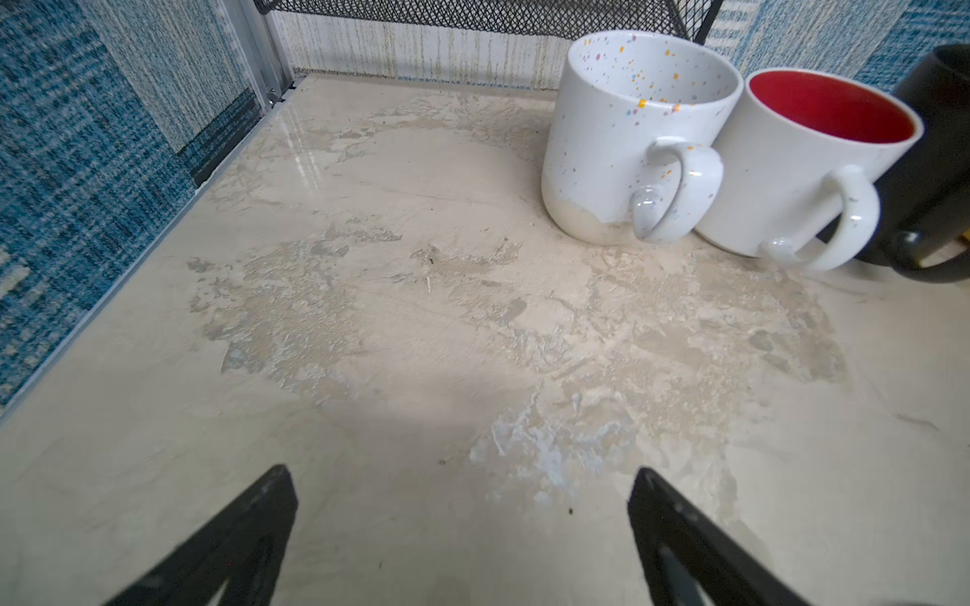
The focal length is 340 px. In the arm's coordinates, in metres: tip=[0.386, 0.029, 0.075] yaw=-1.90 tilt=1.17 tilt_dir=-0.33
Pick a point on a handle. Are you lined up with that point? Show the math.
Handle: at (860, 198)
Where the gripper would land if lowered straight down: (460, 525)
Offset right in the image: about 0.191 m
Offset up in the image: about 0.114 m
Image right, in the arm's axes = (cos(yaw), sin(yaw)) = (cos(-1.90), sin(-1.90)) = (-0.323, -0.946)
Image up, in the arm's axes = (-sin(yaw), cos(yaw)) = (0.946, -0.323)
Move = offset right * image right + offset up * image up = 0.191 * (-0.323, -0.946) + 0.114 * (0.946, -0.323) = (0.046, -0.218) m
Target = tip + move = (0.386, 0.029) + (0.046, -0.218) = (0.432, -0.189) m
Distance to move = sqrt(0.046^2 + (-0.218)^2) = 0.223 m
Lined up (within 0.02 m)? 0.223 >= 0.02, so no
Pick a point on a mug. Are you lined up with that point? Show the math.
Mug: at (644, 72)
Where the gripper would land if lowered straight down: (460, 525)
Offset right in the image: about 0.116 m
Offset up in the image: about 0.216 m
Image right, in the arm's axes = (cos(yaw), sin(yaw)) = (cos(-1.90), sin(-1.90)) = (-0.323, -0.946)
Image up, in the arm's axes = (-sin(yaw), cos(yaw)) = (0.946, -0.323)
Move = offset right * image right + offset up * image up = 0.116 * (-0.323, -0.946) + 0.216 * (0.946, -0.323) = (0.167, -0.180) m
Target = tip + move = (0.386, 0.029) + (0.167, -0.180) = (0.553, -0.151) m
Distance to move = sqrt(0.167^2 + (-0.180)^2) = 0.246 m
Lined up (within 0.02 m)? 0.246 >= 0.02, so no
